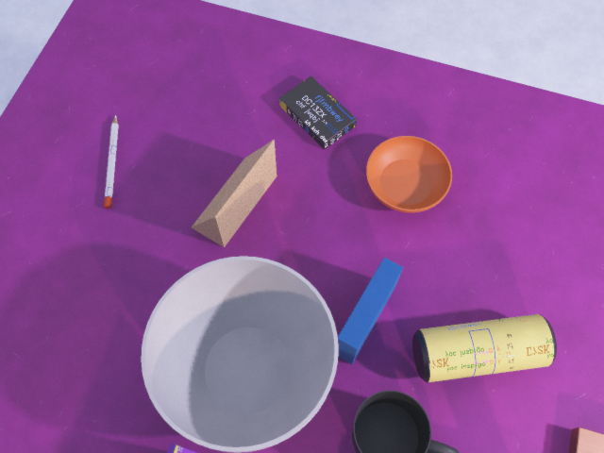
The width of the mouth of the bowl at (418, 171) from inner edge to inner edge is 0.095 m.
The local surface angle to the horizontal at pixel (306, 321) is 63°.
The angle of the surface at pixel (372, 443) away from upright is 90°.
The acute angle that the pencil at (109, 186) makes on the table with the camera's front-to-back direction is 3°.
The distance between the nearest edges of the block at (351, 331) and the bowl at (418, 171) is 0.077 m.
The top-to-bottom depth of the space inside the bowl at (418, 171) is 0.023 m.
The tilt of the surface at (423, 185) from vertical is 90°.
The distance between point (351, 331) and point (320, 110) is 0.295 m.
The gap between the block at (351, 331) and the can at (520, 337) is 0.041 m.
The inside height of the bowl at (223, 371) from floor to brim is 0.093 m.
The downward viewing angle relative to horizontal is 66°.
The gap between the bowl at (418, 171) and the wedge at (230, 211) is 0.104 m.
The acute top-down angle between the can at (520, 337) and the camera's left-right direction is 7°.
